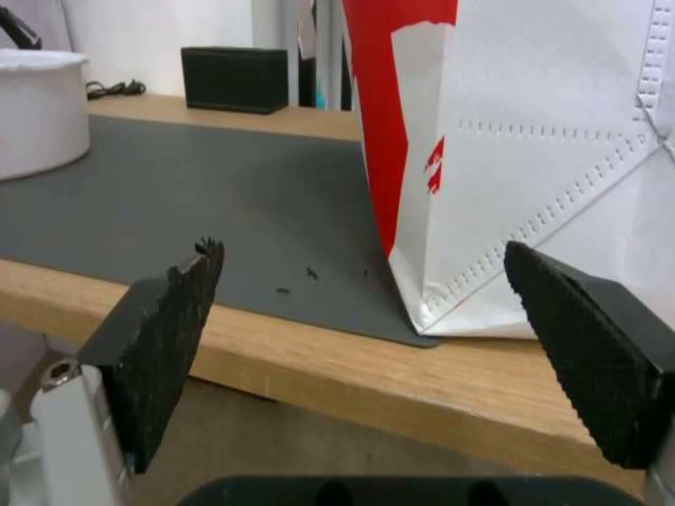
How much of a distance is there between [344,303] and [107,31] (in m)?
0.999

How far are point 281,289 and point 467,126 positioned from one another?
0.158 m

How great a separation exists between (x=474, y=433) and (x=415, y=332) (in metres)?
0.059

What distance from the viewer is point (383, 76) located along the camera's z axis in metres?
0.208

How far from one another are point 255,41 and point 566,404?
0.845 m

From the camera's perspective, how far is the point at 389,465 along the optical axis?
3.233 ft

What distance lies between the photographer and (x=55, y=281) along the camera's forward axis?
0.874ft

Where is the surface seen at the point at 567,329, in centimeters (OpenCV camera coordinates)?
(6.5, 1.6, 9.6)

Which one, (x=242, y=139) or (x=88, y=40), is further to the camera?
(x=88, y=40)

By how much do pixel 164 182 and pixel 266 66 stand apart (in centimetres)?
36.8

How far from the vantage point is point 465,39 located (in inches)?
6.92

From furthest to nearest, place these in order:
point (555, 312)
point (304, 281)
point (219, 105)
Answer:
point (219, 105), point (304, 281), point (555, 312)

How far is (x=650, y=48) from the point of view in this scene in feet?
0.551

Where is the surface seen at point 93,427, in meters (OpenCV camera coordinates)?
(-0.046, 0.025, 0.064)

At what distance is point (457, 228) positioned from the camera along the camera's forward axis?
0.207 m

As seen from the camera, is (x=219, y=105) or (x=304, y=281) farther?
(x=219, y=105)

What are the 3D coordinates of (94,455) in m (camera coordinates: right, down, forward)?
(-0.044, 0.027, 0.060)

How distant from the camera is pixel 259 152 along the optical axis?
523 mm

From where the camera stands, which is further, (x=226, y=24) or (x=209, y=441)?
(x=209, y=441)

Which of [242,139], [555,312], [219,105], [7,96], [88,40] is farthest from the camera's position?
[88,40]

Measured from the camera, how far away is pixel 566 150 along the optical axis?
186 millimetres

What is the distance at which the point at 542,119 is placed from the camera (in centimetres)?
18.2

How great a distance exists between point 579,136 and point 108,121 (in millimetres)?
741
